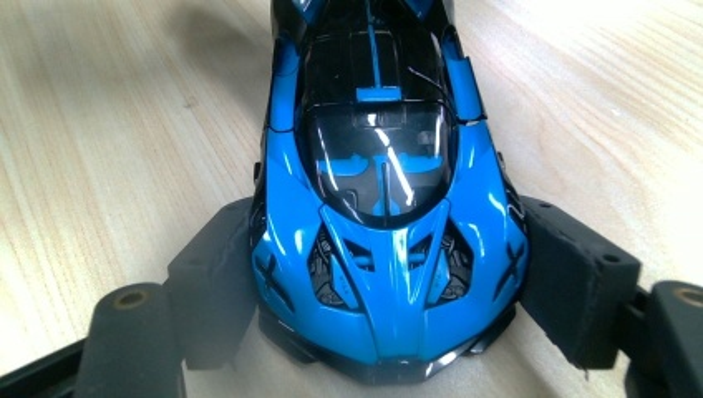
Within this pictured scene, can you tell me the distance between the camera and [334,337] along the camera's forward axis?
68 mm

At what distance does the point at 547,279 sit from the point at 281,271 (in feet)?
0.17

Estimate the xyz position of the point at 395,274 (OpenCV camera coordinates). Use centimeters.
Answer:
(0.9, 1.5, 7.1)

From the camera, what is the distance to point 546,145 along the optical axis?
127 millimetres

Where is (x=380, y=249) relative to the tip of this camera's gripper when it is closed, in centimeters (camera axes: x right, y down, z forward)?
(-0.3, 0.4, -4.0)

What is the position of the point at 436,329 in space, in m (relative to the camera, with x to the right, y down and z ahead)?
(0.016, 0.025, 0.068)

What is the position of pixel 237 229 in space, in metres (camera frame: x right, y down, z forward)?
(-0.024, 0.007, 0.076)

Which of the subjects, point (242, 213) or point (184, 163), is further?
point (184, 163)

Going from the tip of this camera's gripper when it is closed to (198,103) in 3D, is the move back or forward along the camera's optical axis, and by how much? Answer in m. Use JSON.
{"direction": "forward", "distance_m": 0.028}

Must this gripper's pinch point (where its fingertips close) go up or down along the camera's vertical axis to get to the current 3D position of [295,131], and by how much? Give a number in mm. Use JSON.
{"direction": "up", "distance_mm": 22}

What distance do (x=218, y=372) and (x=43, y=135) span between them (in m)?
0.11

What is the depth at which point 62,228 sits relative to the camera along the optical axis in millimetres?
114

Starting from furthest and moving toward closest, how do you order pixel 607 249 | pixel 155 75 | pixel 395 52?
1. pixel 155 75
2. pixel 395 52
3. pixel 607 249

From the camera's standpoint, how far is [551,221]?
0.243 feet

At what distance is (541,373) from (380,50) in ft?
0.29

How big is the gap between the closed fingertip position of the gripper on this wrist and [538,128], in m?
0.07

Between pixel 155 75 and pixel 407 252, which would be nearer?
pixel 407 252

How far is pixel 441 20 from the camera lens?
0.10 metres

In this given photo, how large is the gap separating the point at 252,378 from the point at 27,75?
6.30 inches

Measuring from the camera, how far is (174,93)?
144 mm

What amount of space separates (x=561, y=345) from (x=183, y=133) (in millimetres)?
132

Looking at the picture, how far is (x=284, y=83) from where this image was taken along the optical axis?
9.2 centimetres

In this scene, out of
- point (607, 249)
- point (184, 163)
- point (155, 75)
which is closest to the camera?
point (607, 249)

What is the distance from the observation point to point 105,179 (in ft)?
0.40

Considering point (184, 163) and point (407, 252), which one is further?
point (184, 163)

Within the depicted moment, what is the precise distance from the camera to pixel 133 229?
0.11 meters

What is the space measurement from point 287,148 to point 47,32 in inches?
6.48
